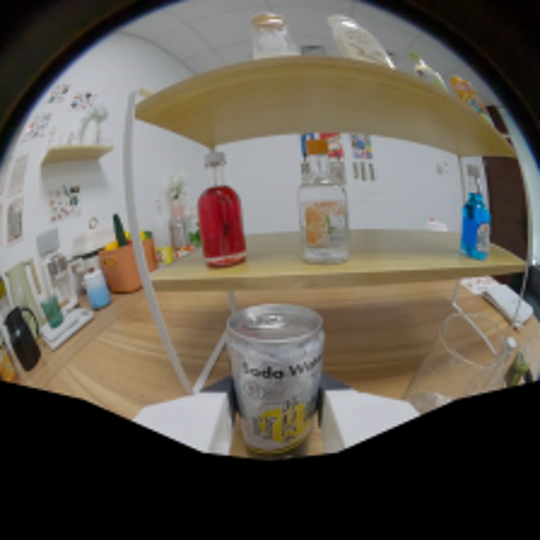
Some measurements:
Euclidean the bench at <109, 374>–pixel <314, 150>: 40.0 centimetres
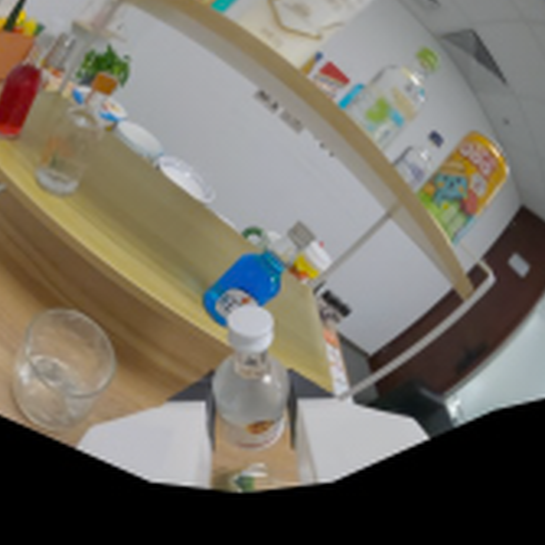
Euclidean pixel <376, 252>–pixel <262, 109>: 147.1 centimetres
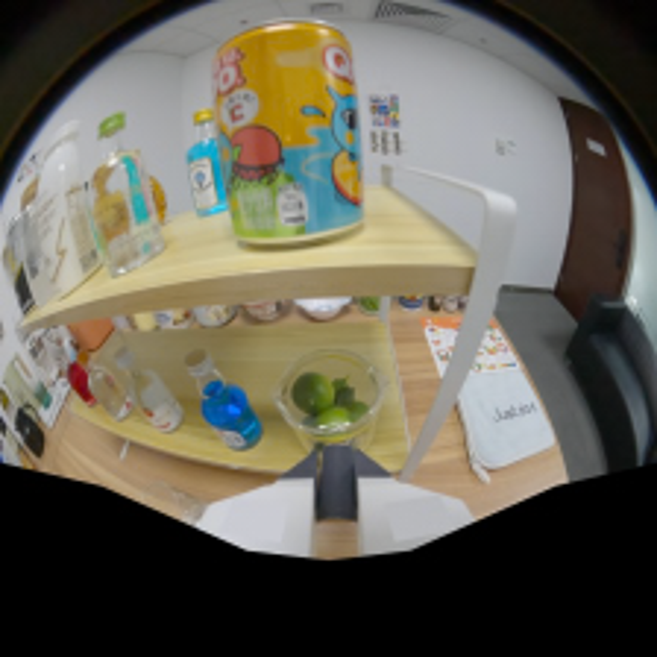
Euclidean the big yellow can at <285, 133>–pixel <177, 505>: 35.6 centimetres
